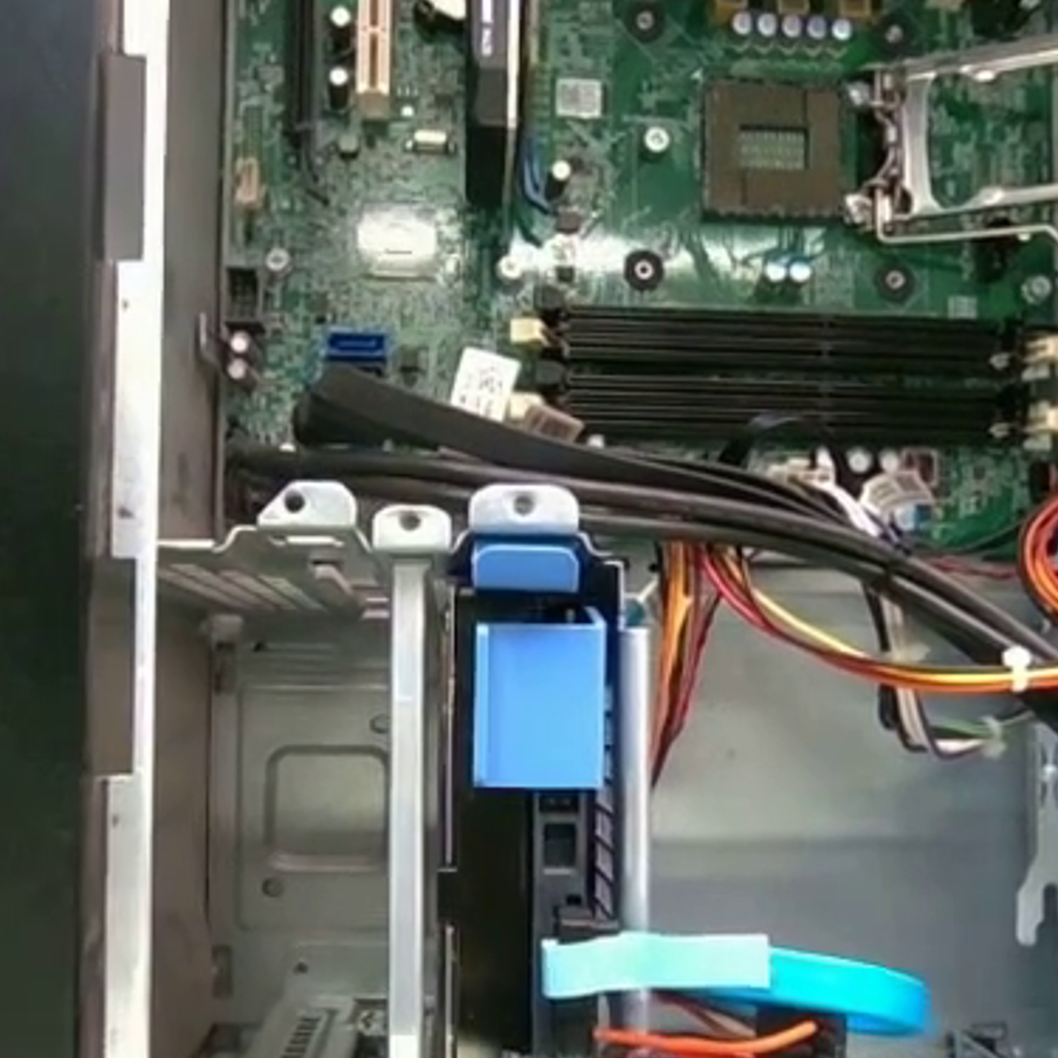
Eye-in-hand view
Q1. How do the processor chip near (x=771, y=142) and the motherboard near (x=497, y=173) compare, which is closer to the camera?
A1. motherboard

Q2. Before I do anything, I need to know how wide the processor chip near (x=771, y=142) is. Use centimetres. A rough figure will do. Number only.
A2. 4

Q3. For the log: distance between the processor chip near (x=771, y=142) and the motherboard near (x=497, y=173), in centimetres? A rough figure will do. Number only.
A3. 10

